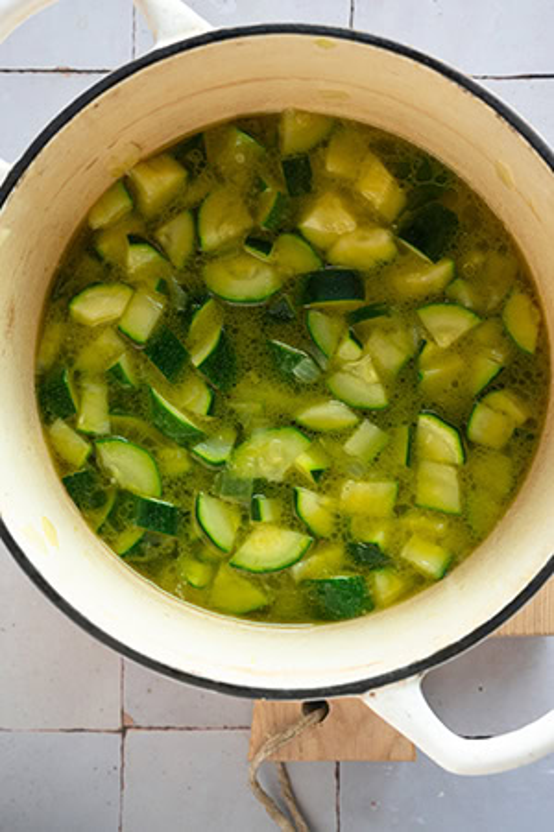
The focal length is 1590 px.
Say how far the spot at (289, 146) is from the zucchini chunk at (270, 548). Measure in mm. 180
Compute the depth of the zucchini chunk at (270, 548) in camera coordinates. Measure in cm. 70.3
